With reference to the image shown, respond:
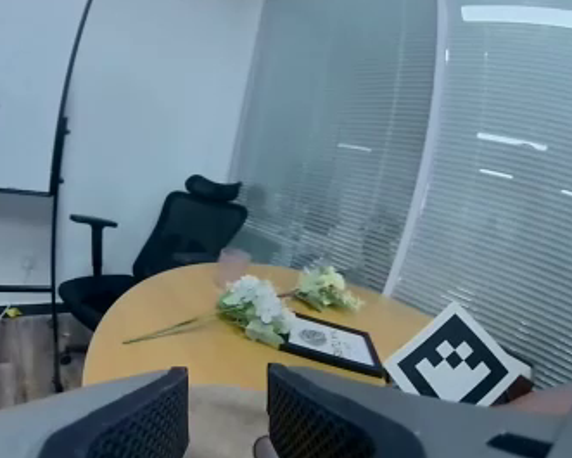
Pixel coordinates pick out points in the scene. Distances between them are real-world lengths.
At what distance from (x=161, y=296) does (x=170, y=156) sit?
1.142 meters

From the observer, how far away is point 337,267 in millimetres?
1128

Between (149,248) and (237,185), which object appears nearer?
(149,248)

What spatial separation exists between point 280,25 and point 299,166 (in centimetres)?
91.1

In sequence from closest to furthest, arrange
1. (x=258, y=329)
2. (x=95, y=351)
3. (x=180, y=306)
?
(x=95, y=351), (x=258, y=329), (x=180, y=306)

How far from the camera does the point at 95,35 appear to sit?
0.956 m

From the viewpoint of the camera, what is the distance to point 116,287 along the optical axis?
0.977 meters

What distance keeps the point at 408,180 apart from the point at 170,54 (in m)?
1.396

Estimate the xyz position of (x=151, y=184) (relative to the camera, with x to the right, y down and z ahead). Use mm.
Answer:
(-762, -270, 1354)

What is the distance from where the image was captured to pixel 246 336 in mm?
456

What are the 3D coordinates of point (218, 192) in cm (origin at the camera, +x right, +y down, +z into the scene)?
(-35.5, -19.8, 136.1)

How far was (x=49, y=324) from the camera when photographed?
104.2 cm

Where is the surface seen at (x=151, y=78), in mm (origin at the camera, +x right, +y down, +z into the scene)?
(-708, -862, 1215)

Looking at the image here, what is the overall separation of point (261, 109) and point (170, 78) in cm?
56.1

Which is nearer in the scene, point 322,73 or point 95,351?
point 95,351

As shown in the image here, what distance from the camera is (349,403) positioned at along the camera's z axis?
0.066 meters

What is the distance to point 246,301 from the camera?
454 millimetres

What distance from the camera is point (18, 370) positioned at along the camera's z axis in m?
0.679

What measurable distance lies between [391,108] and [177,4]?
1356 millimetres

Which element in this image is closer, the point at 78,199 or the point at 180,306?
the point at 180,306

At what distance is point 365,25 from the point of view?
3.469ft

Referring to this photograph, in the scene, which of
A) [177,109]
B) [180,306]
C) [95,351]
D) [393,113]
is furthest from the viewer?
[177,109]

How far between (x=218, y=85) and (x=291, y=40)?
1.666ft
